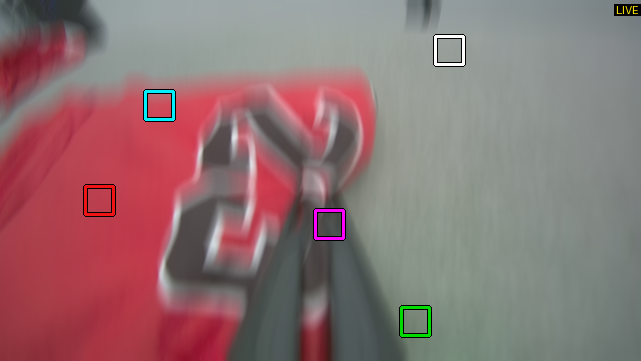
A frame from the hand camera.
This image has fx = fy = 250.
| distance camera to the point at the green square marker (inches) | 3.2 |
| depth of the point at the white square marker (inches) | 7.2 |
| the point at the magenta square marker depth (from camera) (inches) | 3.1 |
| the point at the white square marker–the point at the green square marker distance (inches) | 7.5 |
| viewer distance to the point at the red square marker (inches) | 4.7 |
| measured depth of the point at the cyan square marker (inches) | 5.9 |
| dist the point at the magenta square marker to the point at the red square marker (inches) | 4.8 |
